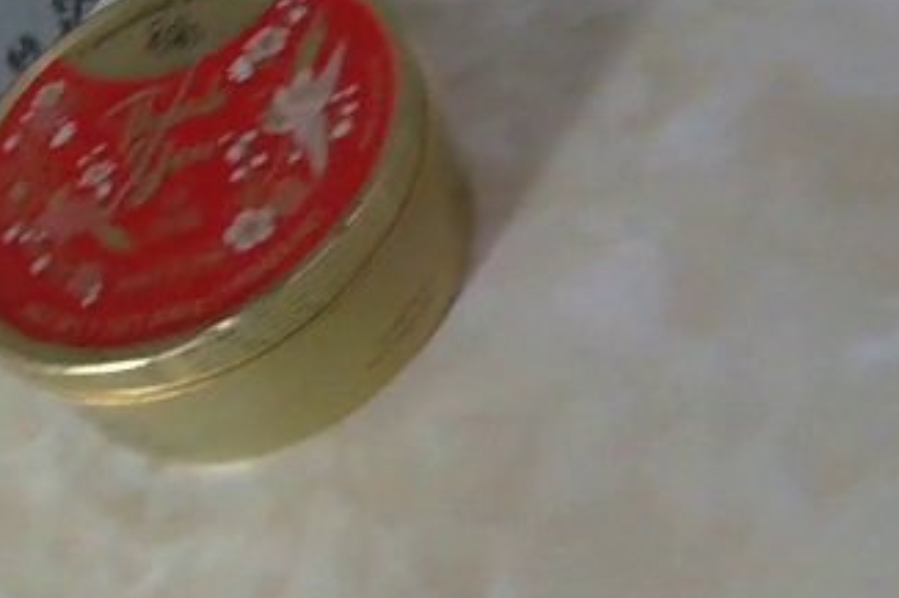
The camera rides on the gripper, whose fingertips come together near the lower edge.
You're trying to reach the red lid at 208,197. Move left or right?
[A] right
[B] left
[B]
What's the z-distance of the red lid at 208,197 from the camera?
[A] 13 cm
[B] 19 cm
[B]
